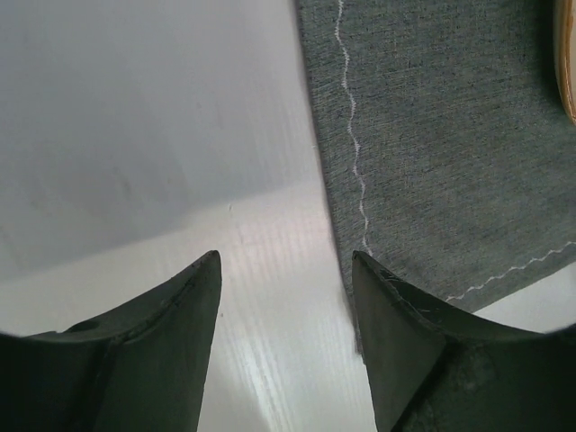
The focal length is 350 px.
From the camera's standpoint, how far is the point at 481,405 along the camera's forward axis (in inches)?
2.14

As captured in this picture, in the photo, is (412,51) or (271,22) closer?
(271,22)

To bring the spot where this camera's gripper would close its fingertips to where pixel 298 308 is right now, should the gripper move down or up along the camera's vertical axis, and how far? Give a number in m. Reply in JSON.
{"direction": "down", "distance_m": 0.036}

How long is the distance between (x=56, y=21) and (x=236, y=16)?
6.6 centimetres

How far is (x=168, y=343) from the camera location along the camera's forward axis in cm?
8.5

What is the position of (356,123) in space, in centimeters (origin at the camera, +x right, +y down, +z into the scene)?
(3.5, -4.9, 18.4)

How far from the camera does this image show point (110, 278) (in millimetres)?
161

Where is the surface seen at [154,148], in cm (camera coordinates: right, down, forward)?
(-5.9, -3.0, 15.0)

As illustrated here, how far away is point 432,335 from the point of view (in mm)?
65

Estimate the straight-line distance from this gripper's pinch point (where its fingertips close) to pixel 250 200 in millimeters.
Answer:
41

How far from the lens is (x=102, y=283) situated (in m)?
0.160

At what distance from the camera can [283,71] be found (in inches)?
6.34

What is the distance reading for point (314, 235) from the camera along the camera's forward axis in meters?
0.197

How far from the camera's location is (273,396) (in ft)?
0.740

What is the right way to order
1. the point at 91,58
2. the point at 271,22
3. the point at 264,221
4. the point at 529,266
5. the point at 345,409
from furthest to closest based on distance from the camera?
the point at 529,266 > the point at 345,409 > the point at 264,221 > the point at 271,22 > the point at 91,58

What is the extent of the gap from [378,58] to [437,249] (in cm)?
13.3

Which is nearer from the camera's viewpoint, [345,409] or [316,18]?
[316,18]

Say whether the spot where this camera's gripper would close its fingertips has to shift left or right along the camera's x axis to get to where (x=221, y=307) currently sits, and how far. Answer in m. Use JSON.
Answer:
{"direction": "left", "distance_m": 0.035}

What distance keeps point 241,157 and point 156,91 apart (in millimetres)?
46

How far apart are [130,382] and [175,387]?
0.027 meters

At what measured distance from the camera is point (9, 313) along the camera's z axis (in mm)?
149

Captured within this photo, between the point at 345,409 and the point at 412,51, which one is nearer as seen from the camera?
the point at 412,51

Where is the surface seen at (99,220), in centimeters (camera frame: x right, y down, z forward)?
(-8.3, 0.2, 15.1)

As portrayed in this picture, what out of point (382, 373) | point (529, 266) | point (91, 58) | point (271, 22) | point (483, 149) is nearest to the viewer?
point (382, 373)

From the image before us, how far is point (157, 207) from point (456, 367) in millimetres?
138

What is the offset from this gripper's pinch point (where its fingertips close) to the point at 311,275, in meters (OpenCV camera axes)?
(0.015, 0.016, 0.056)

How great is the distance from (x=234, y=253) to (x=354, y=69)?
111 mm
